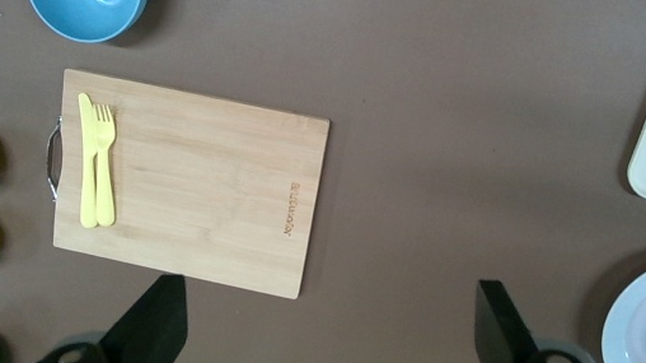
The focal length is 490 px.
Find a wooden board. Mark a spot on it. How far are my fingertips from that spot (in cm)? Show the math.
Where the fingertips would meet: at (331, 306), depth ≈ 16.4 cm
Wooden board: at (215, 175), depth ≈ 61.0 cm
Ahead = object depth − fingertip depth = 61.0 − 16.4 = 44.6 cm
Right of the fingertips ≈ -17.2 cm
Down from the fingertips ≈ 0.6 cm
Straight-line distance = √(ahead² + right² + down²) = √(44.6² + (-17.2)² + 0.6²) = 47.8 cm
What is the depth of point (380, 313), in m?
0.642
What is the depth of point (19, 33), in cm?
60.6
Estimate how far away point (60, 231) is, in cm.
64.1
